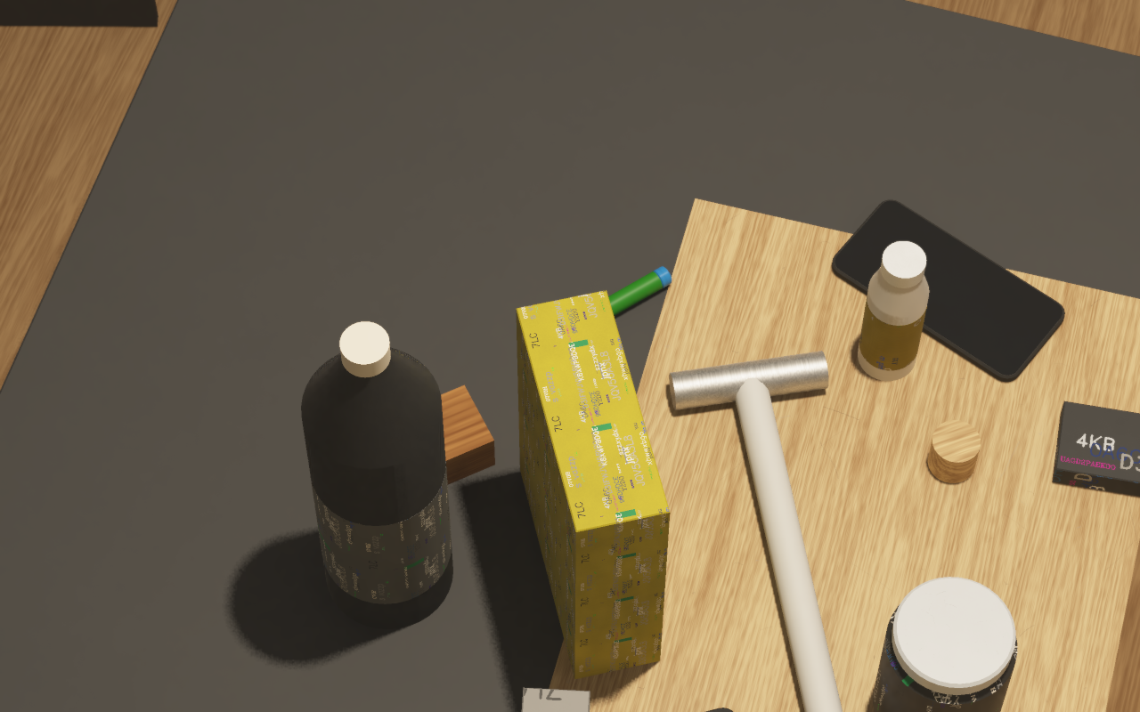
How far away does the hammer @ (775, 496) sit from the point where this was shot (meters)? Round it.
roughly 2.1 metres
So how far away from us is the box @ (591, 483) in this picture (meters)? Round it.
roughly 1.9 metres
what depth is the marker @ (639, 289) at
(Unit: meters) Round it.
roughly 2.2 metres
